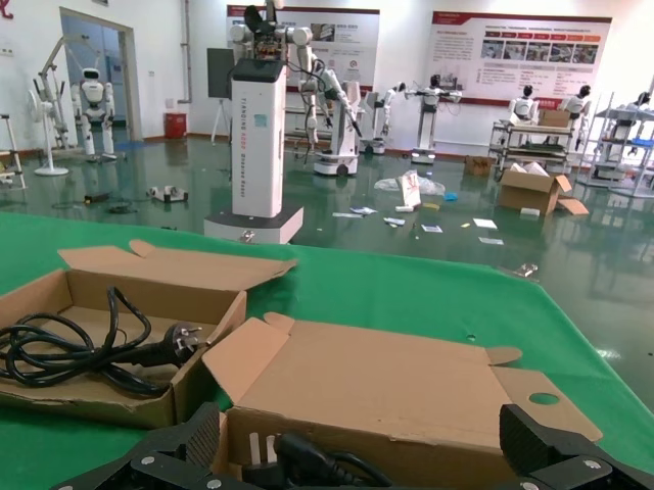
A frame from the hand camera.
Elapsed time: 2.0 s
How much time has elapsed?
The elapsed time is 2.0 s.
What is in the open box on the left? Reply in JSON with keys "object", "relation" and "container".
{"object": "black power cable", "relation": "in", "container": "open cardboard box on the left"}
Could you estimate how much farther pixel (x=435, y=346) is from the camera than the lid @ (x=409, y=399)? No need to be exact. Tell me briefly.
About 13 centimeters.
What's the distance to pixel (x=240, y=235) from the camera position? No need to be exact. Tell me briefly.
About 242 centimeters from the camera.
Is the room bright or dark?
The room is brightly lit, with light reflecting off the shiny floor.
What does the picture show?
Two open cardboard boxes holding black cables sit on a green-covered table, with several robots and scattered packaging in the large room behind.
